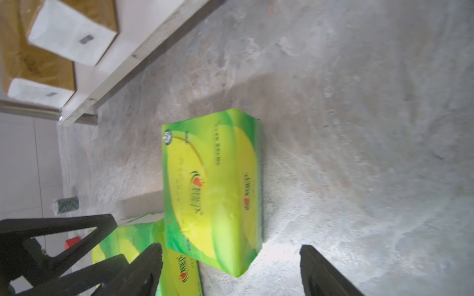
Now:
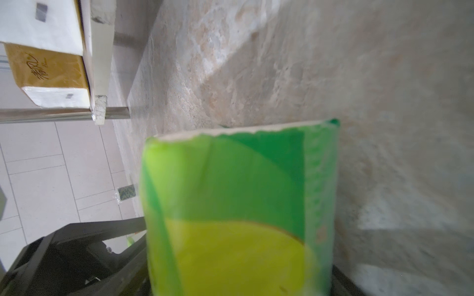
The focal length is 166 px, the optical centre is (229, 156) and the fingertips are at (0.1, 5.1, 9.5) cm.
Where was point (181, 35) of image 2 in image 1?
[178, 74]
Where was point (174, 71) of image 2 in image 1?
[167, 93]
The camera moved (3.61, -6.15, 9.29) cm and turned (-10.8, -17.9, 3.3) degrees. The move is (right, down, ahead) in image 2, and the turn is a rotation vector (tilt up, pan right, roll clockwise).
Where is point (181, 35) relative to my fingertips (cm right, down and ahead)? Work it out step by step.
Same point in image 1: (178, 74)
Lens distortion: small
Corrected for the turn = (178, 74) rotated by (10.8, 17.9, -3.3) degrees = (223, 38)
Parallax in x = 223 − 181 = 42 px
Pixels from centre = 223 − 229 = -6 px
Depth = (focal length × move right − pixels from centre × move ahead) ÷ parallax = (166 × 3.61 − (-6) × 9.29) ÷ 42 = (599.26 − (-55.74)) ÷ 42 = 655 ÷ 42 = 15.6 cm
Right of the camera ≈ -4.5 cm
Down from the camera ≈ -10.6 cm
Offset = (right, down, depth) − fingertips = (-4.5, -10.6, 15.6) − (0.1, 5.1, 9.5) = (-4.6, -15.7, 6.1) cm
If I closed now, would that point be between the fingertips? no
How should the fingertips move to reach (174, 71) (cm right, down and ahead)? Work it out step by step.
Same point in image 1: (167, 93)
Lens distortion: small
Corrected for the turn = (167, 93) rotated by (10.8, 17.9, -3.3) degrees = (214, 62)
Parallax in x = 214 − 174 = 40 px
Pixels from centre = 214 − 229 = -15 px
Depth = (focal length × move right − pixels from centre × move ahead) ÷ parallax = (166 × 3.61 − (-15) × 9.29) ÷ 40 = (599.26 − (-139.35)) ÷ 40 = 738.61 ÷ 40 = 18.5 cm
Right of the camera ≈ -6.0 cm
Down from the camera ≈ -8.8 cm
Offset = (right, down, depth) − fingertips = (-6.0, -8.8, 18.5) − (0.1, 5.1, 9.5) = (-6.1, -13.9, 9.0) cm
If I closed now, would that point be between the fingertips? no
